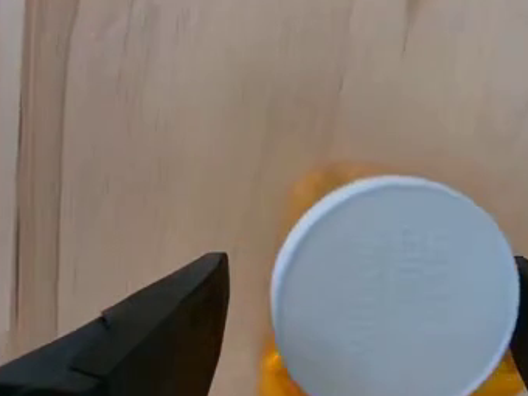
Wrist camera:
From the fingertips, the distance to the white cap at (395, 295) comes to 1.9 cm.
